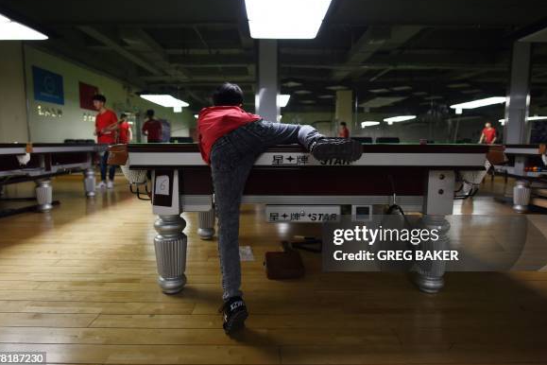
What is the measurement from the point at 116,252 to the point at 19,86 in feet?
21.7

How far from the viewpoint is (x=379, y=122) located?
1285cm

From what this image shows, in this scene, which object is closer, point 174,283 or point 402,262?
point 174,283

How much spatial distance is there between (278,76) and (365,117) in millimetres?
7740

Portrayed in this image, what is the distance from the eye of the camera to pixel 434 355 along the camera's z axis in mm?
1460

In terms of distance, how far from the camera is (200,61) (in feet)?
31.7

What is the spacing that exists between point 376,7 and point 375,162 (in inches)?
189

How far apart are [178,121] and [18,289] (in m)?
17.5

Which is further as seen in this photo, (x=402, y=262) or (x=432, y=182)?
(x=402, y=262)

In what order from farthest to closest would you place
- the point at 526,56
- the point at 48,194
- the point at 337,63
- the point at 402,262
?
the point at 337,63
the point at 526,56
the point at 48,194
the point at 402,262

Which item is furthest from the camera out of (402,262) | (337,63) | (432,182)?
(337,63)

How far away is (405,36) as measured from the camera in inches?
267

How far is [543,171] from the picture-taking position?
3948 millimetres

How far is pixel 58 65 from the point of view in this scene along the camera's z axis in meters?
8.21

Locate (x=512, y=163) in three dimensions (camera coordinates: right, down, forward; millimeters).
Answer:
(3379, -275, 4568)

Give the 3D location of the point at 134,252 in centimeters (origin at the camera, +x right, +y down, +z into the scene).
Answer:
(-120, 60, 275)

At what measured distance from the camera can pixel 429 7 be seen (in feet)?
17.8

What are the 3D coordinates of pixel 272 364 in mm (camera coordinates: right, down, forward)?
(-5, 779, 1385)

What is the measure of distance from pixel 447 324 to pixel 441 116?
1289cm

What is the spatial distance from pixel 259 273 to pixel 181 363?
3.37 feet

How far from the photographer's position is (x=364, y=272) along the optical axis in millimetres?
2389

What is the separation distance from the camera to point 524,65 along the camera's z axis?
6.45 meters

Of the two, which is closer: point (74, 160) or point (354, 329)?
point (354, 329)
